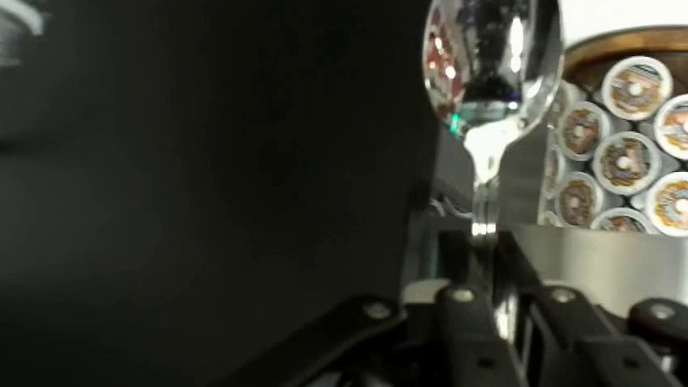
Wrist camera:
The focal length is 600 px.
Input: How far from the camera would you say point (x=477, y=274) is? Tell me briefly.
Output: Close to 145 millimetres.
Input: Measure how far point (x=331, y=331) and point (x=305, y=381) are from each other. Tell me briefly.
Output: Around 16 millimetres, point to point.
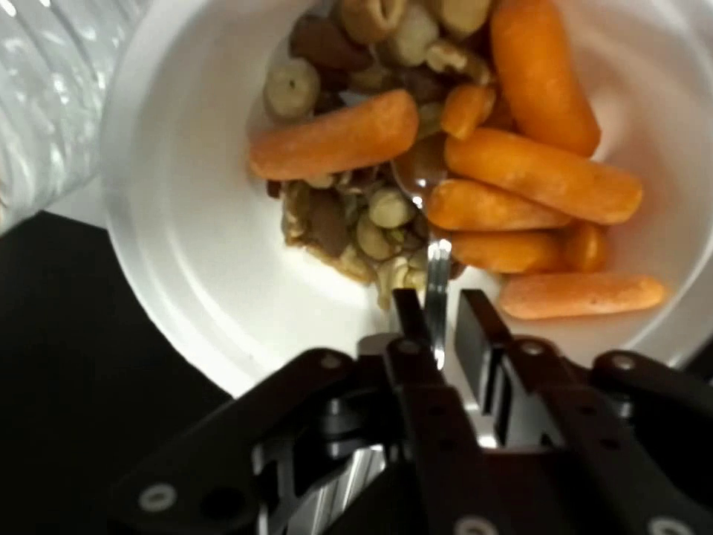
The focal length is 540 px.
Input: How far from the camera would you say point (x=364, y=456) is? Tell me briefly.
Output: Close to 209 millimetres.
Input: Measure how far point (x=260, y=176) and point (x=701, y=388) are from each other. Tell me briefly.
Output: Around 122 millimetres, point to point.
